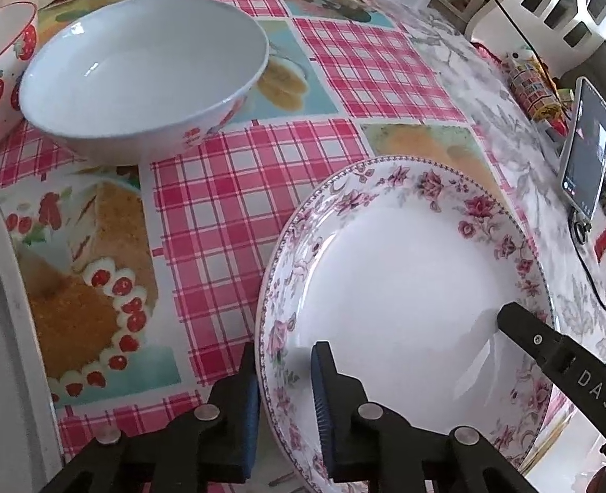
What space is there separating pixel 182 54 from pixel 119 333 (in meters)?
0.144

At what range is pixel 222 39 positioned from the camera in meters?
0.136

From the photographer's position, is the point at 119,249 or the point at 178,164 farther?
the point at 178,164

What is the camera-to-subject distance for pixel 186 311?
0.126 meters

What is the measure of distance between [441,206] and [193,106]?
14.1cm

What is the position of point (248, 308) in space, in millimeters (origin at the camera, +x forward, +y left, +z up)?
(134, 23, -27)

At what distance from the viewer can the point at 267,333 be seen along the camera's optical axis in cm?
11.1

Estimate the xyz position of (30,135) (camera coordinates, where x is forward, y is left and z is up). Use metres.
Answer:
(0.132, 0.162, 0.072)

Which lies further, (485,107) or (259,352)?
(485,107)

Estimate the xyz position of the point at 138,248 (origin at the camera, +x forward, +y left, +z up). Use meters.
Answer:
(0.130, 0.074, 0.000)

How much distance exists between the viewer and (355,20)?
0.826ft

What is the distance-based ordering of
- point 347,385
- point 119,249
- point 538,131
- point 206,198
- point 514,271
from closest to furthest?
point 347,385 → point 119,249 → point 206,198 → point 514,271 → point 538,131

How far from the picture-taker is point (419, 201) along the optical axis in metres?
0.166

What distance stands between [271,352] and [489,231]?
0.480 feet

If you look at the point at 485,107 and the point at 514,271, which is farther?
the point at 485,107

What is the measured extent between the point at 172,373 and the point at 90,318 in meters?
0.044

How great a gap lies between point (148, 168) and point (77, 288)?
0.226 feet

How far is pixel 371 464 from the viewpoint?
0.061 metres

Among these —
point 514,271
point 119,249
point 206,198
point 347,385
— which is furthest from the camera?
point 514,271

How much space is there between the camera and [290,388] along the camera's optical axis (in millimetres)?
119

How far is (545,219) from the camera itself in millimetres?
231

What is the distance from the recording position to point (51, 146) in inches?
5.25

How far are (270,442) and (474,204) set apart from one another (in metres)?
0.165
